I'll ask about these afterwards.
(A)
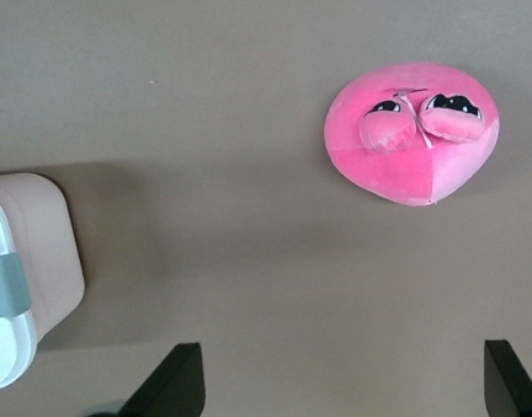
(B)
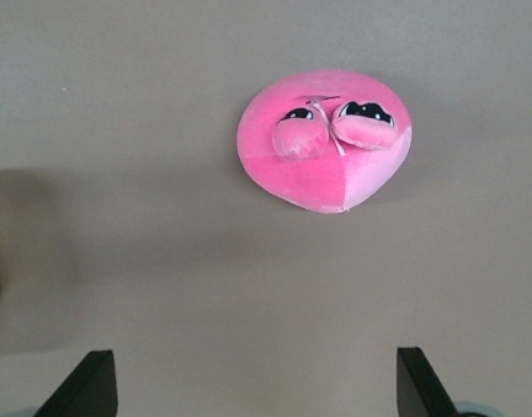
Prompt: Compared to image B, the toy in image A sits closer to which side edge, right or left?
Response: right

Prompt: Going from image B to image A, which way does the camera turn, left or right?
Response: left

